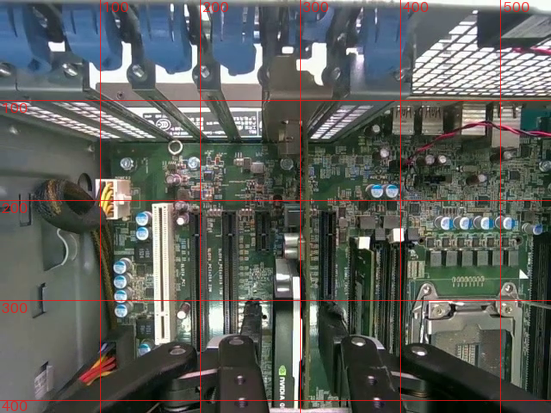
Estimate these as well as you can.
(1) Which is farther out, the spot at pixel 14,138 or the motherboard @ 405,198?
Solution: the motherboard @ 405,198
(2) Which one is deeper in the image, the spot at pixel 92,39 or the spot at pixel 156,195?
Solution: the spot at pixel 156,195
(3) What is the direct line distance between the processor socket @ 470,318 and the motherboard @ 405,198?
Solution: roughly 91mm
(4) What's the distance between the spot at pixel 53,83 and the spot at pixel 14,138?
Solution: roughly 55mm
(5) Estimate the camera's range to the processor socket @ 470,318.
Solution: roughly 221mm
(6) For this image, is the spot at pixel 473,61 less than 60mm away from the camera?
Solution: no
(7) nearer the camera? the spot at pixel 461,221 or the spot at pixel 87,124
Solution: the spot at pixel 87,124
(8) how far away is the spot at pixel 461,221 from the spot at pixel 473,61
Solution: roughly 113mm
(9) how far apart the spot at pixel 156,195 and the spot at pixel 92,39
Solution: roughly 130mm
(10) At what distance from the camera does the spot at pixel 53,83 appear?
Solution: roughly 103mm
